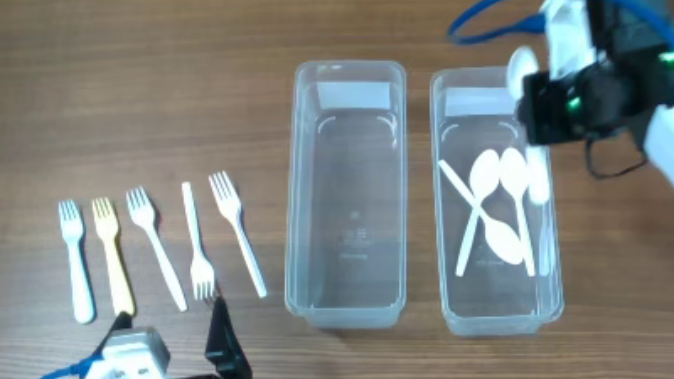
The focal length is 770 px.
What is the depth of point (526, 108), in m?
0.791
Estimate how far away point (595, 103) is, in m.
0.655
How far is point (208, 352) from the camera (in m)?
0.689
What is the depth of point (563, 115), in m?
0.704
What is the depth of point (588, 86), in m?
0.675
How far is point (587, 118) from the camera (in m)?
0.678
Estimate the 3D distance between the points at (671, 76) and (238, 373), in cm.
44.6
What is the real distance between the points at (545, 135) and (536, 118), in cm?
1.8
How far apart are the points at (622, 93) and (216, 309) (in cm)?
41.3
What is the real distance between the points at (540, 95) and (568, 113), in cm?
3.3
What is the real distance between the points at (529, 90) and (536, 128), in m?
0.036
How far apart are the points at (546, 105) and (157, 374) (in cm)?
43.5
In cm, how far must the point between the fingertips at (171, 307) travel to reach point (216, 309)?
5.6
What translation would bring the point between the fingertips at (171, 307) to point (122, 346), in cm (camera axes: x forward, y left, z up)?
0.0, 4.8, -3.8
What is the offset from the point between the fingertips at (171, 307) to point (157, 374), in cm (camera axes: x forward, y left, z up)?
-5.0, -0.4, -6.0
